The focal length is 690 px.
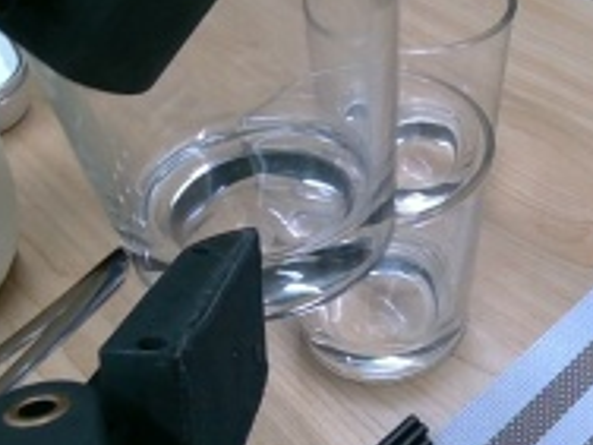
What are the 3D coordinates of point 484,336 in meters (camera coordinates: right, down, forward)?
(0.070, 0.042, 0.247)

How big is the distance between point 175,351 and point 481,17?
9.61 inches

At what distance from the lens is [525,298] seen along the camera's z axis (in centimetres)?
25.5

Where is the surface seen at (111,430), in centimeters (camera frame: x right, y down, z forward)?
(-1.9, 2.2, 7.3)

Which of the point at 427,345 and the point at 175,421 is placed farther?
the point at 427,345

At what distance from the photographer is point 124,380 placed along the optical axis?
0.234ft

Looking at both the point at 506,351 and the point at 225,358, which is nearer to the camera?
the point at 225,358

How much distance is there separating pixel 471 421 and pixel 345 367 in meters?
0.05

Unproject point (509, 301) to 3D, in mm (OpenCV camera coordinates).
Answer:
(83, 30, 256)

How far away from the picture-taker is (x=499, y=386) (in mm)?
230

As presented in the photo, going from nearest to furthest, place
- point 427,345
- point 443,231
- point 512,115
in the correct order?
point 443,231
point 427,345
point 512,115

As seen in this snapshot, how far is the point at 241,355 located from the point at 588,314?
19.5 cm

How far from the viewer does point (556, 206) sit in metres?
0.29

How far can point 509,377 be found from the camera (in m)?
0.23

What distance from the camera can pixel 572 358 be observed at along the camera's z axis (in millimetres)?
233

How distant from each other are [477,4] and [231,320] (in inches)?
9.03

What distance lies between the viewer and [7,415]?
0.223 feet

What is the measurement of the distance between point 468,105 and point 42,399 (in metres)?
0.17

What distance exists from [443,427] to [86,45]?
0.17 metres

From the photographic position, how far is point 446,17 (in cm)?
29.0

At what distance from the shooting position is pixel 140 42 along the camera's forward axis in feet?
0.32

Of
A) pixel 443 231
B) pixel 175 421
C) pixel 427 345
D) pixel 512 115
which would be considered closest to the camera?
pixel 175 421
